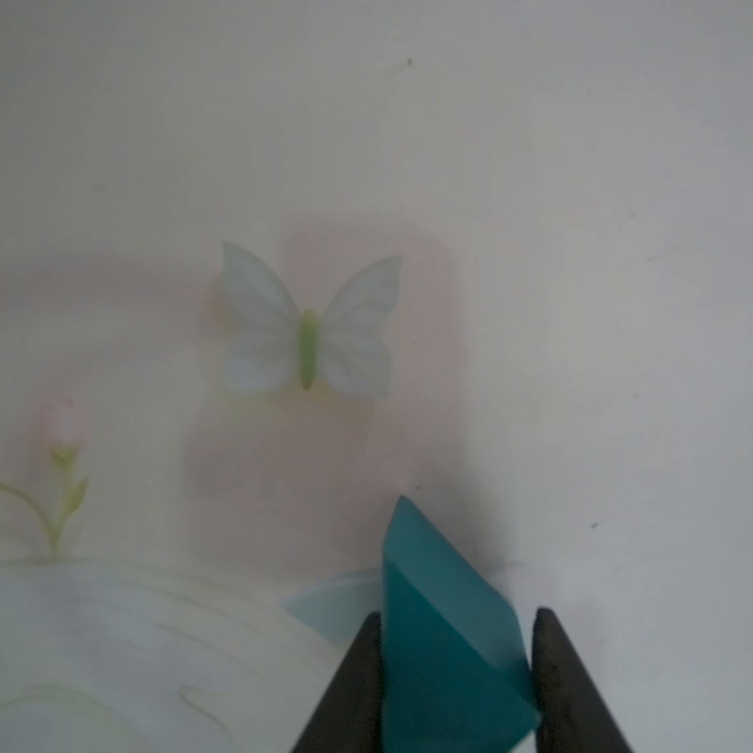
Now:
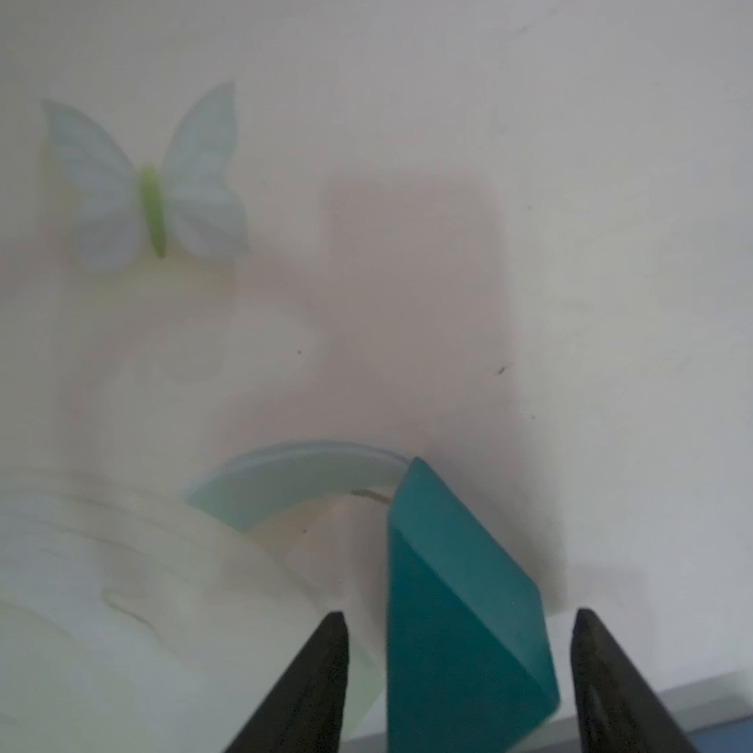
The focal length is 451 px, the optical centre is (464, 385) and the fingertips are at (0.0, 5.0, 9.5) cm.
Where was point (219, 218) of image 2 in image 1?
[367, 364]
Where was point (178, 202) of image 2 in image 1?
[332, 345]
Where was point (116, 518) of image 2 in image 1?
[211, 619]
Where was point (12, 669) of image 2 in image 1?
out of view
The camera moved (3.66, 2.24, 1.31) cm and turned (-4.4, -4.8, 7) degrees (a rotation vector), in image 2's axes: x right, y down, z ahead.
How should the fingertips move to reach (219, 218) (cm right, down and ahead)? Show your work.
Same point in image 1: (367, 364)
Lens distortion: small
With the camera's turn undone = (367, 364) rotated by (4.4, 4.8, -7) degrees = (402, 339)
Parallax in x = 402 − 219 = 183 px
Pixels from centre = 402 − 464 = -62 px
Depth = (focal length × move right − pixels from centre × move ahead) / parallax = (451 × 3.66 − (-62) × 1.31) / 183 = (1650.66 − (-81.22)) / 183 = 1731.88 / 183 = 9.5 cm
Right of the camera ≈ -5.1 cm
Down from the camera ≈ -3.3 cm
Offset = (right, down, depth) − fingertips = (-5.1, -3.3, 9.5) − (0.0, 5.0, 9.5) = (-5.1, -8.3, 0.0) cm
Between the fingers? no
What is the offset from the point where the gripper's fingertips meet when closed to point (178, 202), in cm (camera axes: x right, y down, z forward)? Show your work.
Same point in image 1: (332, 345)
Lens distortion: small
With the camera's turn undone = (332, 345) rotated by (4.4, 4.8, -7) degrees = (365, 325)
Parallax in x = 365 − 178 = 187 px
Pixels from centre = 365 − 464 = -99 px
Depth = (focal length × move right − pixels from centre × move ahead) / parallax = (451 × 3.66 − (-99) × 1.31) / 187 = (1650.66 − (-129.69)) / 187 = 1780.35 / 187 = 9.5 cm
Right of the camera ≈ -6.0 cm
Down from the camera ≈ -3.6 cm
Offset = (right, down, depth) − fingertips = (-6.0, -3.6, 9.5) − (0.0, 5.0, 9.5) = (-6.0, -8.6, 0.0) cm
Between the fingers? no
